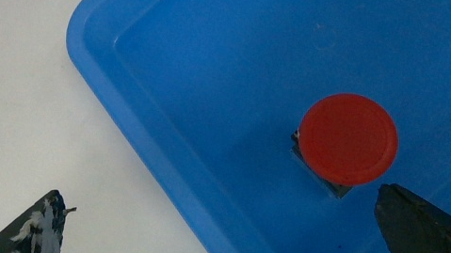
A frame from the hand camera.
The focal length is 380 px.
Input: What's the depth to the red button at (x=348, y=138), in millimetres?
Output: ~152 mm
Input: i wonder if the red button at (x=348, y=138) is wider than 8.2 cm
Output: No
